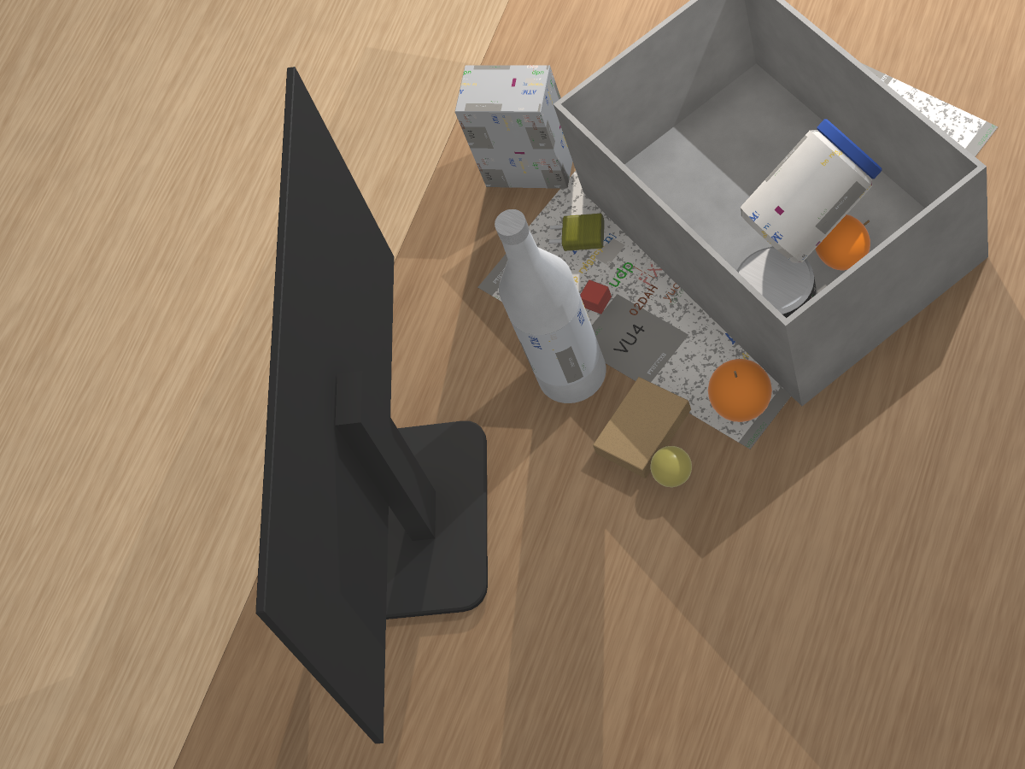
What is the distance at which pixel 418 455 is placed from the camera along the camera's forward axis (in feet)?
6.78

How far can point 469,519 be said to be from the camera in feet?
6.62

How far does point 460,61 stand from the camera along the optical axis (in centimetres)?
335.4

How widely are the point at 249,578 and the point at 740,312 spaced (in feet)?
4.08

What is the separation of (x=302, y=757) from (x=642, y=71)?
81.8 cm

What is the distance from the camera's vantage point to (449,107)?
331.1 cm

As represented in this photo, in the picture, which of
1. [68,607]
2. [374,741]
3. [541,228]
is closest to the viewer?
[374,741]

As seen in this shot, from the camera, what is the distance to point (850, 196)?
1.97 m

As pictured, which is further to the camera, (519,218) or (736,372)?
(736,372)

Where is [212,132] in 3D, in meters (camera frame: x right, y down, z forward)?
(-0.534, -0.449, 3.405)

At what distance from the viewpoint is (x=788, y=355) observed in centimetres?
191.8

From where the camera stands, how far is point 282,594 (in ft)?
5.20

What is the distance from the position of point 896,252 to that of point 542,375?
1.280 ft

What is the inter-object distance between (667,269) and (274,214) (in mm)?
1330

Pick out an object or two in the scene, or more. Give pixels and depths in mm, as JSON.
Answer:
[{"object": "plug", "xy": [581, 231], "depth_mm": 2145}, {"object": "monitor", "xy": [352, 444], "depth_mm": 1824}]

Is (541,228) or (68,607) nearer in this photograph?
(541,228)

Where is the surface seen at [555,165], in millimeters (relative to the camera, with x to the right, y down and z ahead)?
(49, -247, 2161)

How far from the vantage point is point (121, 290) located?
3282mm
